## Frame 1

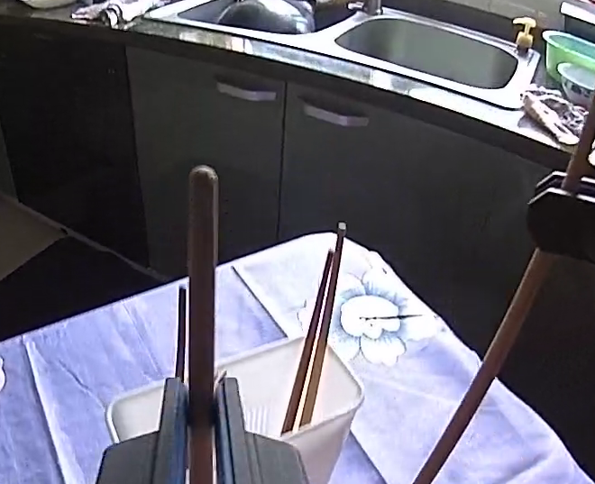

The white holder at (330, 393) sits 336 mm from the camera.
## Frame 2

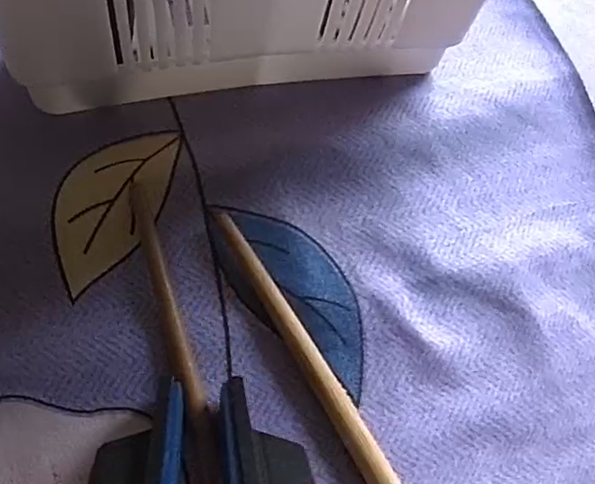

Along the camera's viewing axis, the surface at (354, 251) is 150 mm out.
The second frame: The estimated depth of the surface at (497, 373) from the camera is 144 mm.
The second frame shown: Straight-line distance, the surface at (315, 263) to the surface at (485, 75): 98 mm.
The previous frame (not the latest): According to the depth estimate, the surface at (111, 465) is 89 mm from the camera.
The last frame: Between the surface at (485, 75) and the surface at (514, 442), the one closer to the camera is the surface at (514, 442).
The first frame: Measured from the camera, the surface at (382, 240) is 1064 mm away.
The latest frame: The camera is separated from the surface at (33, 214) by 137 mm.
